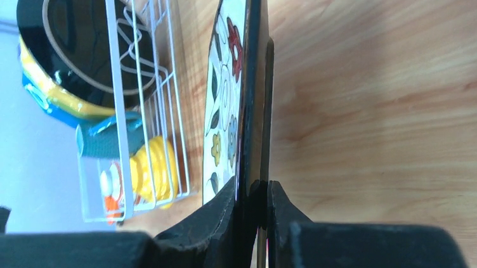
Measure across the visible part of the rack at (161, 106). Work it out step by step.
Real size ≈ 29.9 cm
Edge pixels: (120, 16), (137, 212)
Apparent size = √((137 - 120)² + (212 - 16)²) = 197 px
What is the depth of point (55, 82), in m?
0.360
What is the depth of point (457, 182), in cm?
17.8
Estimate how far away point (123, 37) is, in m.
0.395
